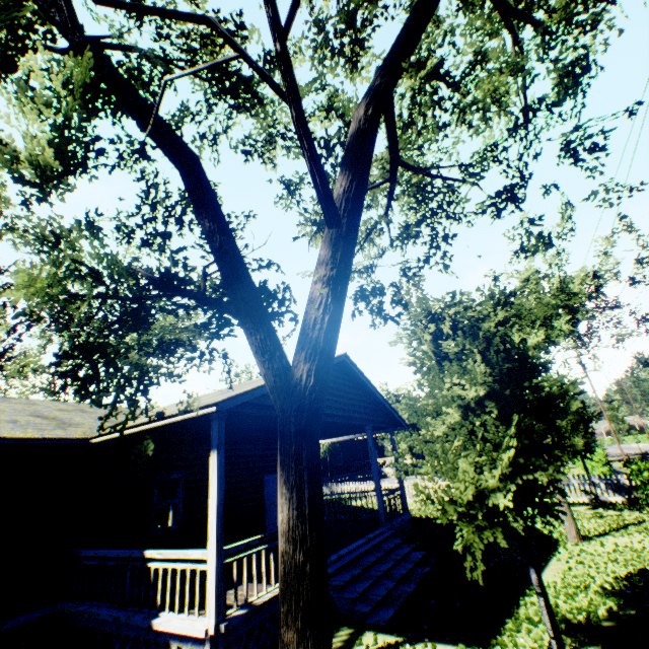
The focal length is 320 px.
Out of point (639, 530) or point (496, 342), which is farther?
point (639, 530)

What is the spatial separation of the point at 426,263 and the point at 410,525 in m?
13.2

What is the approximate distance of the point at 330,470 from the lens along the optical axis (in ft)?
80.4

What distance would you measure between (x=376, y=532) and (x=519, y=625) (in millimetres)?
4875

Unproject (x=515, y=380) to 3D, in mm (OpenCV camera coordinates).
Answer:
(3116, 917, 5289)

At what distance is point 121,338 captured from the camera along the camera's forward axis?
7.30ft

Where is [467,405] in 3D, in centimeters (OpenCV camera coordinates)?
(253, 142, 571)

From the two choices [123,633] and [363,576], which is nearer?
[123,633]

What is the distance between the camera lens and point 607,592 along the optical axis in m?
7.00

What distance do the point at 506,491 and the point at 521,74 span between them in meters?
5.24

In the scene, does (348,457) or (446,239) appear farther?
(348,457)

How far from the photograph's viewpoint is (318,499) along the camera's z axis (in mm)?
1361

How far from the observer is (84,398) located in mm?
1698

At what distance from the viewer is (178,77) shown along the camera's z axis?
1376 millimetres

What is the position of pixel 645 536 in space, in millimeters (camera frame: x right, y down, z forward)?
(10138, 6711, 10250)

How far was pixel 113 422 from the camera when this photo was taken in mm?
10258

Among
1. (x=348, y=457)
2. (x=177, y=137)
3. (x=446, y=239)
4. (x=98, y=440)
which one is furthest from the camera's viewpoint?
(x=348, y=457)

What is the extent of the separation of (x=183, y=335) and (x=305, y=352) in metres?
1.34

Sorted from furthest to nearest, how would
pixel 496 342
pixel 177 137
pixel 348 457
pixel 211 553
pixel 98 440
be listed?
pixel 348 457 → pixel 98 440 → pixel 211 553 → pixel 496 342 → pixel 177 137

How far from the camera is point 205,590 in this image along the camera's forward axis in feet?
23.8

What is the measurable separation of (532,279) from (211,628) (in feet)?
41.6

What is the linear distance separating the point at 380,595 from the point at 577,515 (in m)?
12.0

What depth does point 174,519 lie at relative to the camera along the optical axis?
779 inches
